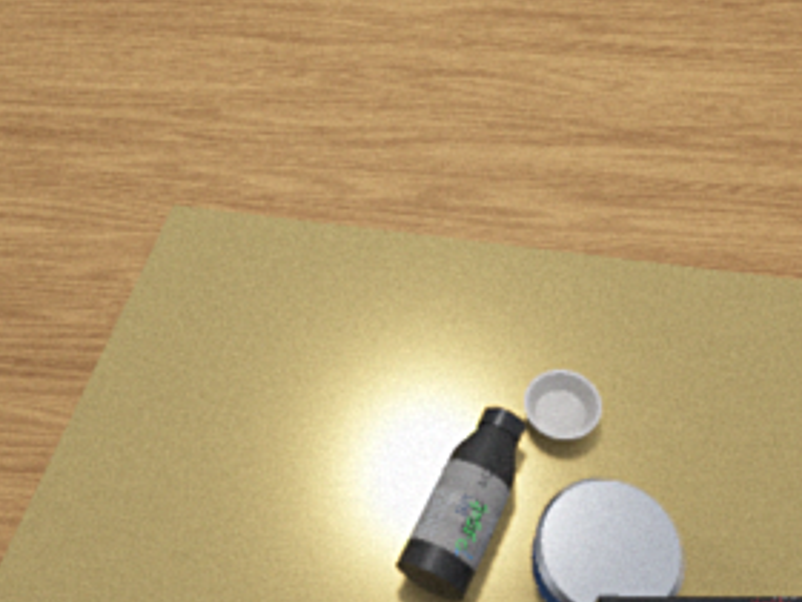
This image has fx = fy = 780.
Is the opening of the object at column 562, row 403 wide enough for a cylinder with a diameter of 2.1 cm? Yes
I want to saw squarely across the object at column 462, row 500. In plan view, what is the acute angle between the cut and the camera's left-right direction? Approximately 31°
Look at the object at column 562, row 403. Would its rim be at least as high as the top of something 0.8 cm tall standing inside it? Yes
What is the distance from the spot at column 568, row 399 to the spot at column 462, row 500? Approximately 11.9 cm
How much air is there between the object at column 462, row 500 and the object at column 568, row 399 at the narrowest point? Approximately 0.7 cm
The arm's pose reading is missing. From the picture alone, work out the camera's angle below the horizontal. Approximately 55°
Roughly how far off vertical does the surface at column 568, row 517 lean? Approximately 89°
